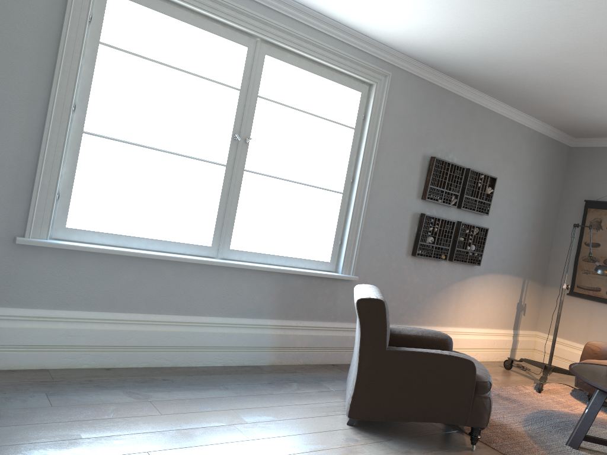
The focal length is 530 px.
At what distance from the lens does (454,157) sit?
17.1 ft

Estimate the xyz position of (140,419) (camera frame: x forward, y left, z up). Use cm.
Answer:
(272, 85, -101)

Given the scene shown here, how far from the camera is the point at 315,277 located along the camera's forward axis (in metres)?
4.36

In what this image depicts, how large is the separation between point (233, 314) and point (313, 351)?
0.85 meters

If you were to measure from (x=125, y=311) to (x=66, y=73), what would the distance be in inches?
60.2

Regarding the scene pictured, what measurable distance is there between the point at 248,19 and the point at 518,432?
342 cm

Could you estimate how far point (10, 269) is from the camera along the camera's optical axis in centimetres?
305

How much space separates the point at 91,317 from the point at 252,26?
7.43 feet

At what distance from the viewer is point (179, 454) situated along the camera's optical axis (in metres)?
2.43

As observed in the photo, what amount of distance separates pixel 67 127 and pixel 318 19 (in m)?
2.02

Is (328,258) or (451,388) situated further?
(328,258)

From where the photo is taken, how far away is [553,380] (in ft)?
18.0

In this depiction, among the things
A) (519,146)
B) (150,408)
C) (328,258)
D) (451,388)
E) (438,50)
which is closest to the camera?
(150,408)

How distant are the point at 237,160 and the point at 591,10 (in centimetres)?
247

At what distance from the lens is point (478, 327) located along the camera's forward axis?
5.74 metres

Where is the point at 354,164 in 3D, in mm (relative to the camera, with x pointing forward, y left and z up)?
(4544, -443, 511)

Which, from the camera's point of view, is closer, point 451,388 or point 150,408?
point 150,408

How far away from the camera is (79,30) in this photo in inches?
122

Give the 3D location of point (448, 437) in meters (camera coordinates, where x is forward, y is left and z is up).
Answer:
(3.28, -0.90, -1.33)

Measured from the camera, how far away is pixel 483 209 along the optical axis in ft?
18.0

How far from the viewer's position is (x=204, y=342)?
378cm

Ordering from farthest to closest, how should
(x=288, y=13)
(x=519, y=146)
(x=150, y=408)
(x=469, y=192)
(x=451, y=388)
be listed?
1. (x=519, y=146)
2. (x=469, y=192)
3. (x=288, y=13)
4. (x=451, y=388)
5. (x=150, y=408)

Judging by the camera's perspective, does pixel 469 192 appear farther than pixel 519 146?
No
